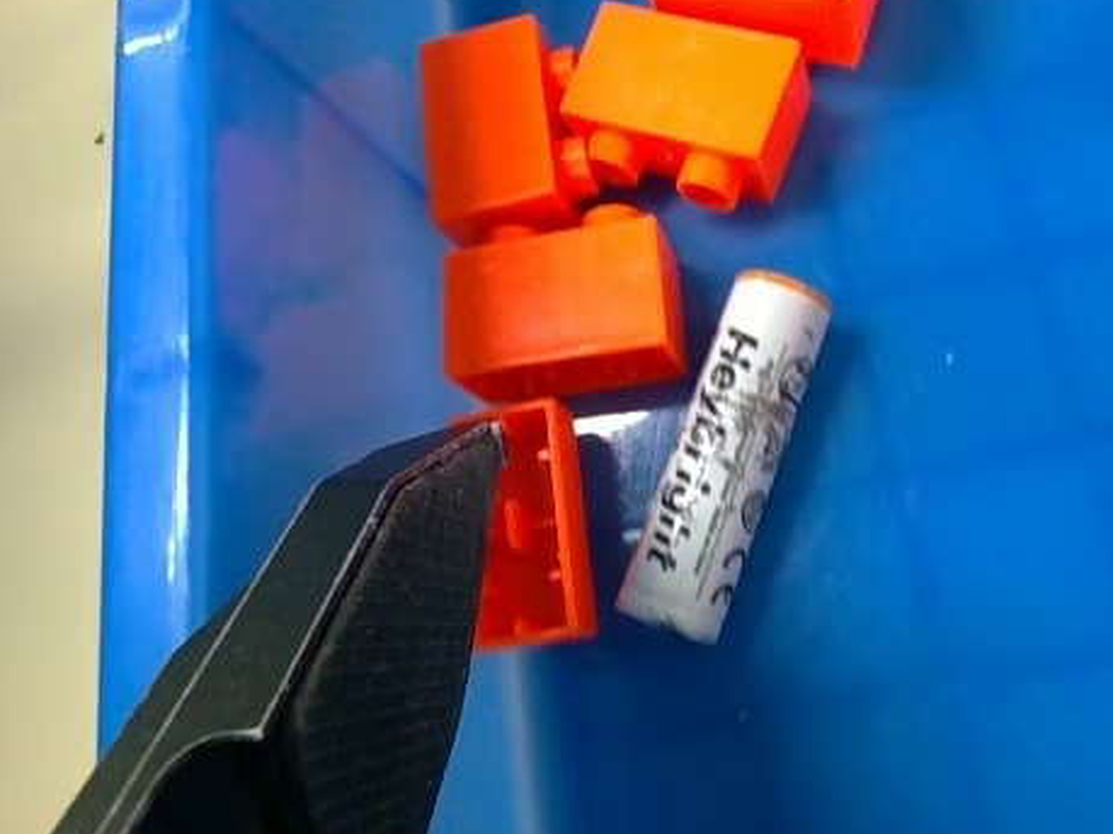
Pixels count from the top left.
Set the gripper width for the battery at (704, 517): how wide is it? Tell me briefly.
In reality, the battery at (704, 517) is 1.3 centimetres wide.
